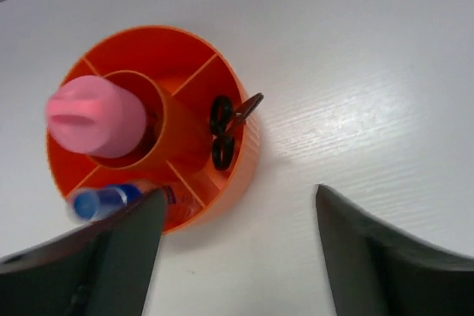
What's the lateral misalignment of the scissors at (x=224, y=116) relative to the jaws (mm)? Estimate: 12mm left.
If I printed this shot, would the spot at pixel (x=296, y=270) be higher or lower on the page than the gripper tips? In the shot, the spot at pixel (x=296, y=270) appears lower than the gripper tips.
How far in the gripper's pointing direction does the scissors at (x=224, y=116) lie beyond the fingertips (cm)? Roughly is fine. About 8cm.
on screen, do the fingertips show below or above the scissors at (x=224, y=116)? In the picture, the fingertips are below the scissors at (x=224, y=116).
